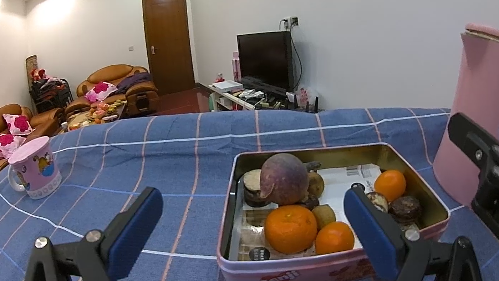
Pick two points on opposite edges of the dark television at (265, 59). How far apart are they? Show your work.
Physical size ≈ 48.4 cm
Endpoints: (263, 32), (268, 91)
Size in pixels = sqrt((268 - 263)^2 + (91 - 32)^2) = 59 px
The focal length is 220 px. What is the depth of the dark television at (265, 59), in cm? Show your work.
Distance from the camera = focal length * physical size / size in pixels = 220 * 48.4 / 59 = 180.5 cm
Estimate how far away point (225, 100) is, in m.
2.156
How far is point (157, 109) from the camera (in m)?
3.191
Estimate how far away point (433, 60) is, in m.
0.708
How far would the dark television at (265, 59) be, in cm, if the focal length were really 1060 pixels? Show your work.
Distance from the camera = focal length * physical size / size in pixels = 1060 * 48.4 / 59 = 869.6 cm
